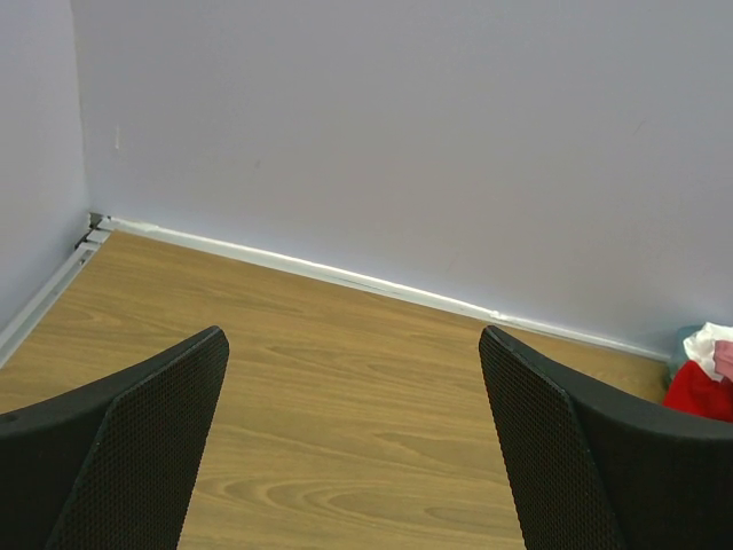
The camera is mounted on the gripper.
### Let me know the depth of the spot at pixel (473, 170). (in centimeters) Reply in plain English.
Along the camera's viewing axis, the spot at pixel (473, 170) is 58.3cm out.

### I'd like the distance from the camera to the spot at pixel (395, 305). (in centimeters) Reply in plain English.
In camera coordinates, the spot at pixel (395, 305) has a depth of 65.2cm.

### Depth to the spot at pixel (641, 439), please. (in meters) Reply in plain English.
From where the picture was taken, the spot at pixel (641, 439) is about 0.061m away.

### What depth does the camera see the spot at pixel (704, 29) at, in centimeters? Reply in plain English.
From the viewpoint of this photo, the spot at pixel (704, 29) is 48.3cm away.

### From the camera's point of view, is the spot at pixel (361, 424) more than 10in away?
yes

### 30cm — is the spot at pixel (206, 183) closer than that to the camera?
no

